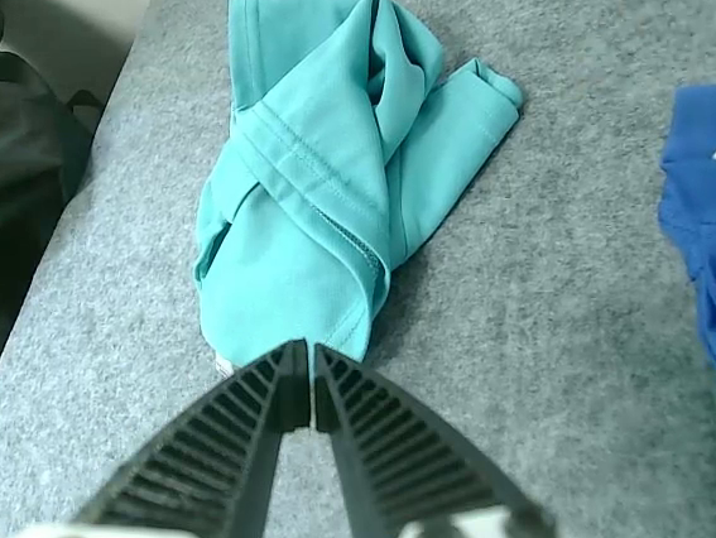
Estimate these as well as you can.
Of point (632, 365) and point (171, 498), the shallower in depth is point (171, 498).
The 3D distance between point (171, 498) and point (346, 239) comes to 16.9 centimetres.
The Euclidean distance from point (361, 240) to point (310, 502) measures 11.1 centimetres.
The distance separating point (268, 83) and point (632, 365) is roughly 23.0 centimetres.
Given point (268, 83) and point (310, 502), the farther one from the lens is point (268, 83).
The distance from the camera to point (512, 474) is 20.4 centimetres.
